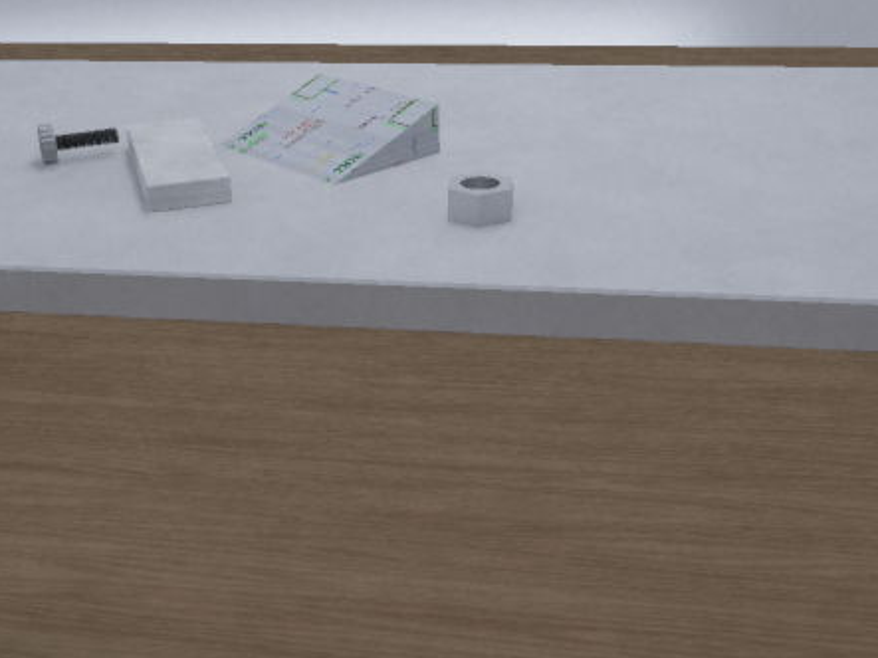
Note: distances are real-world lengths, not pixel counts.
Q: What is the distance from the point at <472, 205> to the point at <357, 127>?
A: Approx. 7 inches
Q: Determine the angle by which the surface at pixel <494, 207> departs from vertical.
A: Approx. 0°
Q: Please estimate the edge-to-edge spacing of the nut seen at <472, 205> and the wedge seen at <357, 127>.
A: Approx. 3 inches
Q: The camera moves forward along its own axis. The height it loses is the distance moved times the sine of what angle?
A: Approx. 26°
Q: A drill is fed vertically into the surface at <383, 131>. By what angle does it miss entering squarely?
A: Approx. 20°
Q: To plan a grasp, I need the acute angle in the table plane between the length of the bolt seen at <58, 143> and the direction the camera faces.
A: Approx. 66°
